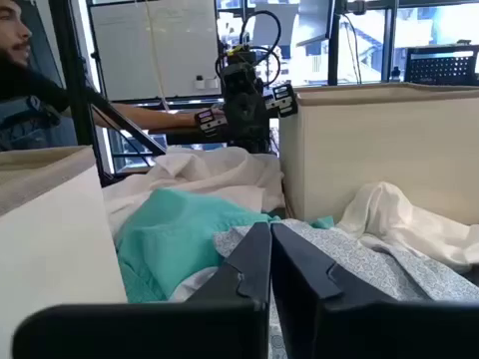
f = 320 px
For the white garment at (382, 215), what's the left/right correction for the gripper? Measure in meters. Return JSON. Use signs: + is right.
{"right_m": 0.180}
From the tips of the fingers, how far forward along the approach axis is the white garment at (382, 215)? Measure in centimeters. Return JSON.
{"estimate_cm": 29.7}
